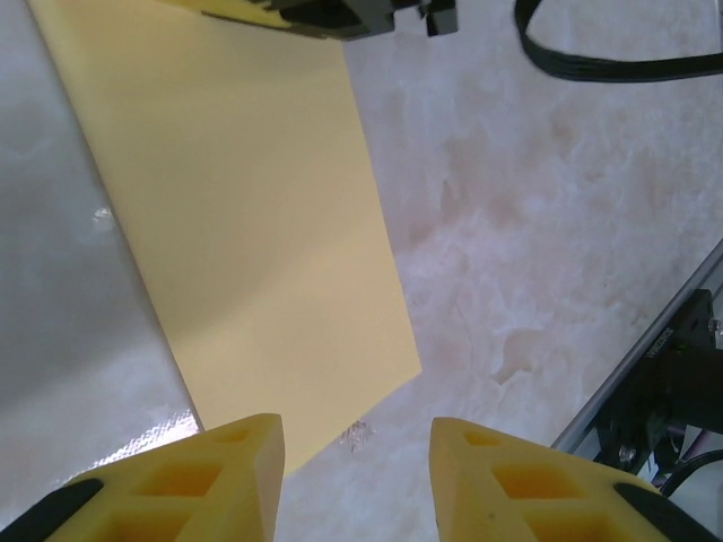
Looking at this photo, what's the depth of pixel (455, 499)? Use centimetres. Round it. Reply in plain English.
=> Pixel (455, 499) has a depth from the camera of 7 centimetres.
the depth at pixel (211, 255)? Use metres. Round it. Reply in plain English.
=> The estimated depth of pixel (211, 255) from the camera is 0.14 metres.
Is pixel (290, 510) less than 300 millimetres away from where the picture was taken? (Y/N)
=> Y
